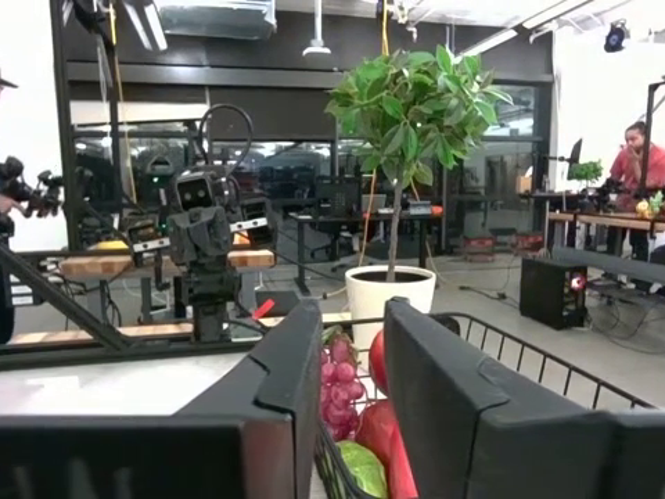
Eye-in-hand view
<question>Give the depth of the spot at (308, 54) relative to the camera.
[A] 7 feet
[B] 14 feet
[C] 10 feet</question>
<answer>B</answer>
